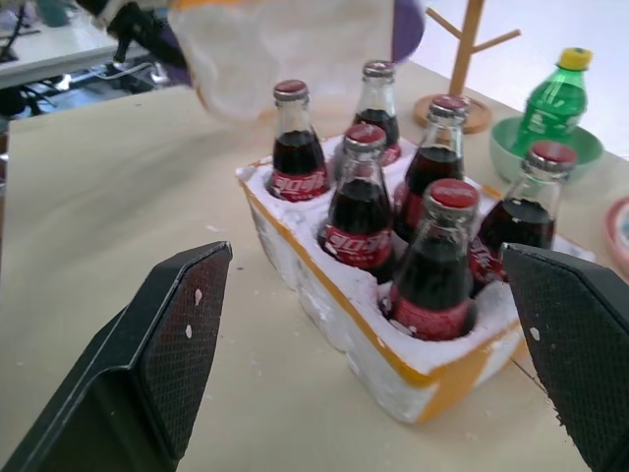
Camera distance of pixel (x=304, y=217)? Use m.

About 0.318 m

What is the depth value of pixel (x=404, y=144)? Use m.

About 0.389 m

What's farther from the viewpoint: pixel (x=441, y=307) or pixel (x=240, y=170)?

Pixel (x=240, y=170)

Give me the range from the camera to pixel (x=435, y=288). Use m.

About 0.223 m

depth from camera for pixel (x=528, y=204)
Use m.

About 0.246 m

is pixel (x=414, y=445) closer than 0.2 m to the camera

No

